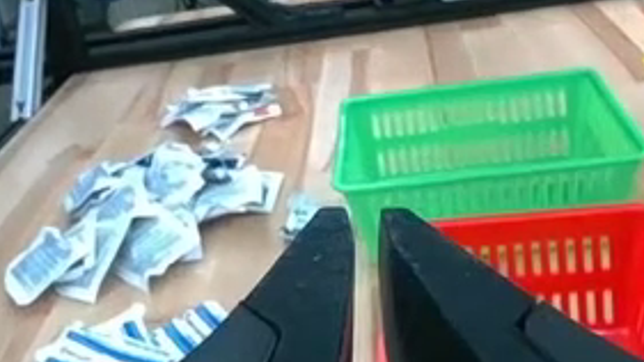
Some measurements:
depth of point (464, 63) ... 0.621m
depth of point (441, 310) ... 0.078m
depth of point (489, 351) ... 0.068m
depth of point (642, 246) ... 0.303m
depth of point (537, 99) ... 0.444m
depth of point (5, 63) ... 0.788m
